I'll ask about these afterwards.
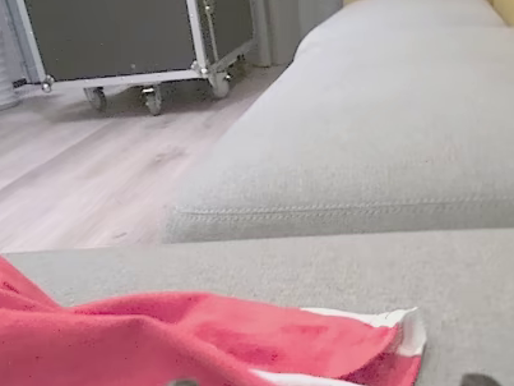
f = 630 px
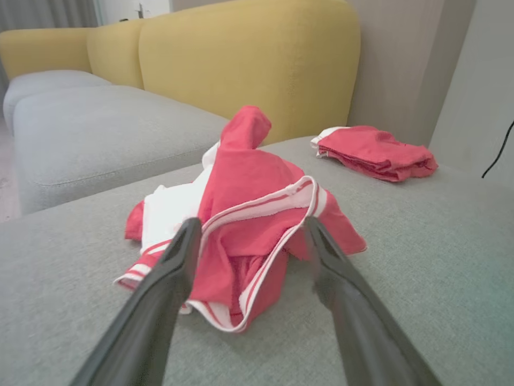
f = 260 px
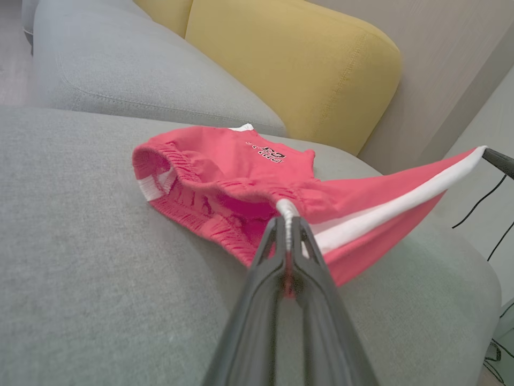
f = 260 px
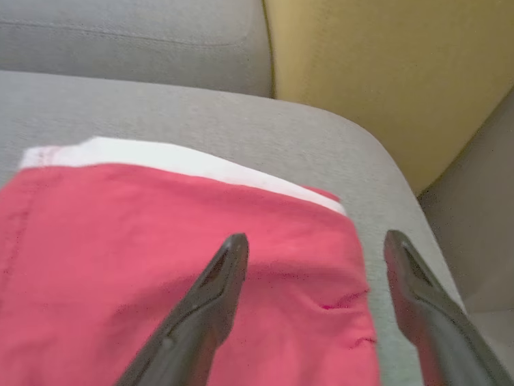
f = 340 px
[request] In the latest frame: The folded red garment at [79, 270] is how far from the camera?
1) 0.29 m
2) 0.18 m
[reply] 2) 0.18 m
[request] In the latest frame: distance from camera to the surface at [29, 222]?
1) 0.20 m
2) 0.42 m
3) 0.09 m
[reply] 1) 0.20 m
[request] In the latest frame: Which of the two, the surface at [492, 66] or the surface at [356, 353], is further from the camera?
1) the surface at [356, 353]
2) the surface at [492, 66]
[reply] 2) the surface at [492, 66]
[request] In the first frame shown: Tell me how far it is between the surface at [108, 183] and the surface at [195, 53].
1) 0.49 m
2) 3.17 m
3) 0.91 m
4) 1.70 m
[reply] 3) 0.91 m
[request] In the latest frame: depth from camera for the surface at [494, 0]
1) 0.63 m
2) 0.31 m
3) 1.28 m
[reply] 2) 0.31 m
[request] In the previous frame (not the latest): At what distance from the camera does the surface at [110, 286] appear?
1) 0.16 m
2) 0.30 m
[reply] 1) 0.16 m
